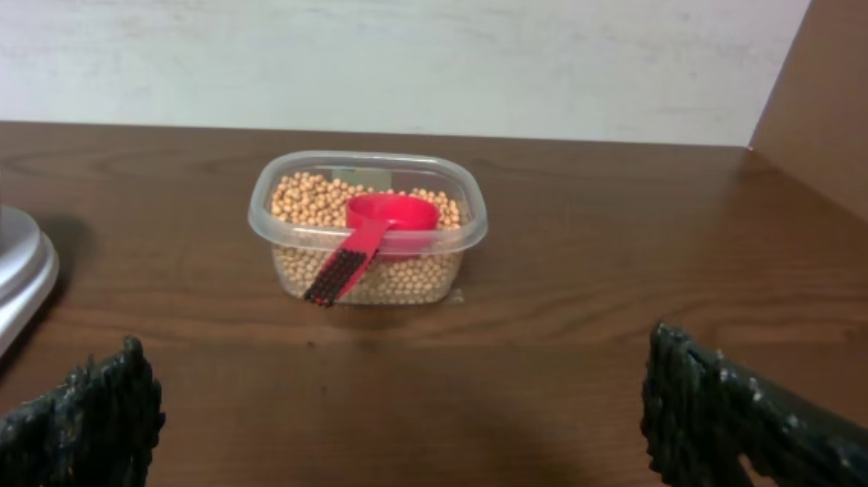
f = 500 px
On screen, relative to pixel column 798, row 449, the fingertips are higher.
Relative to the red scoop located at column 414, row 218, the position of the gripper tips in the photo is lower.
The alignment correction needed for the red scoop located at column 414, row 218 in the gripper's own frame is 0.7 in right and 3.2 in down.
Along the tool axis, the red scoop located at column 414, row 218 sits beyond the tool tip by 9.8 in.
